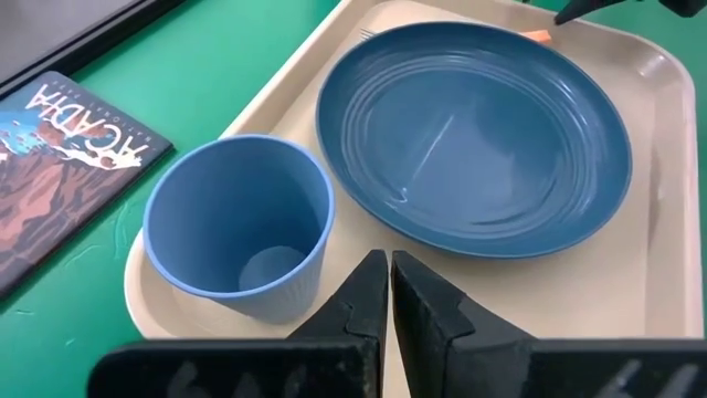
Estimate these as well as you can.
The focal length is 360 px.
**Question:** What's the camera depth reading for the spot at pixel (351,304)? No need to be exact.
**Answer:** about 7 centimetres

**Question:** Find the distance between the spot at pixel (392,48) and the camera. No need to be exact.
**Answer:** about 36 centimetres

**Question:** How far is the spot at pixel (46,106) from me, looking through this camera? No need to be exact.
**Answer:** about 34 centimetres

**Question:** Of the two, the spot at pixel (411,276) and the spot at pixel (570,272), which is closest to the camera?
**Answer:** the spot at pixel (411,276)

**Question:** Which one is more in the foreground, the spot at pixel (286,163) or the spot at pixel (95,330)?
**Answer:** the spot at pixel (286,163)

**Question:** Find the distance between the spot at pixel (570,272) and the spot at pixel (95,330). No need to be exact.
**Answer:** about 37 centimetres

